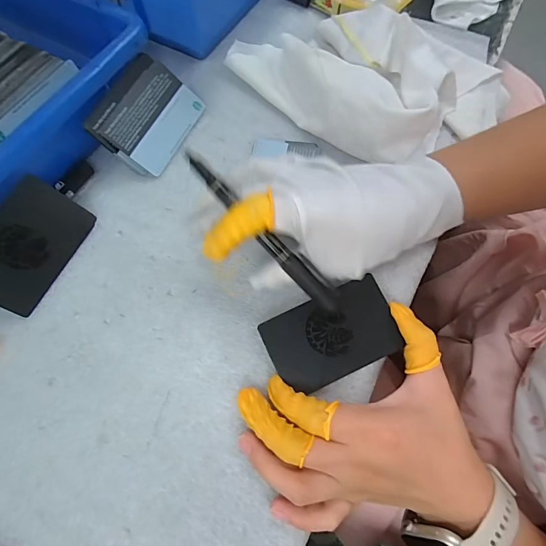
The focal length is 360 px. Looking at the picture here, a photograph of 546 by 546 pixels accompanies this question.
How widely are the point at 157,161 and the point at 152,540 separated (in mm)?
263

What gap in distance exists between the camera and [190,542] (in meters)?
0.20

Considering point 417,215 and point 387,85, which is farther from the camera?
point 387,85

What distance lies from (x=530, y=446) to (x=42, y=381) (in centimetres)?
32.4

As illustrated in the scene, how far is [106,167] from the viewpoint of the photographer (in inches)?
12.00

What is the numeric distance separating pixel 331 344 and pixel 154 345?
12.1 centimetres

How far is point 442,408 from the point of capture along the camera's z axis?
0.21m

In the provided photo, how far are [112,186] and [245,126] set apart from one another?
0.12 metres

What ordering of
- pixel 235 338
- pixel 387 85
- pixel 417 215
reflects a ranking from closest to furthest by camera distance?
pixel 417 215
pixel 235 338
pixel 387 85

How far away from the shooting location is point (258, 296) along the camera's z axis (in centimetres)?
26.0

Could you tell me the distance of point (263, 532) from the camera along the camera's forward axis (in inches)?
8.19

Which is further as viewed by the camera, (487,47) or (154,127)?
(487,47)

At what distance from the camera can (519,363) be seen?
0.29 m

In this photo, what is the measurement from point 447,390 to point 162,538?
7.32 inches

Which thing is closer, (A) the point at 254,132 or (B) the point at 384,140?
(B) the point at 384,140

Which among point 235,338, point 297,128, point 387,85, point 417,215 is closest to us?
point 417,215

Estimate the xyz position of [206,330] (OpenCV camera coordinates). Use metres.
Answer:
(-0.047, 0.040, 0.252)

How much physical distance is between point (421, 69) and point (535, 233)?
20.5cm

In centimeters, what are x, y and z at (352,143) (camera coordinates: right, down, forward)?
(6.3, -10.3, 28.7)

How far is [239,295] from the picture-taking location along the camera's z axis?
0.26 m

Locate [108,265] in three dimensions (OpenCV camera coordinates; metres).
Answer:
(-0.124, -0.006, 0.272)

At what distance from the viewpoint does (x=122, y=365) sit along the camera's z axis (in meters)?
0.24

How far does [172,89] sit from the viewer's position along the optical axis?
310 millimetres
